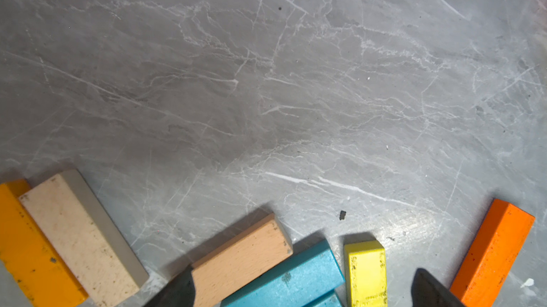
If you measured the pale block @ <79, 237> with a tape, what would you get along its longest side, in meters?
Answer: About 0.089 meters.
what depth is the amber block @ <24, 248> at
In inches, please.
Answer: It's 6.0 inches away.
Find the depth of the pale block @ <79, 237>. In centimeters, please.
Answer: I'd say 15.5 centimeters.
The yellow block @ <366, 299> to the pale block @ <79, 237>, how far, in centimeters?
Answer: Around 20.3 centimeters, point to point.
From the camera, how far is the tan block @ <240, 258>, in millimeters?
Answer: Around 168 millimeters.
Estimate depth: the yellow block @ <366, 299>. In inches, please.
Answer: 7.2 inches from the camera.
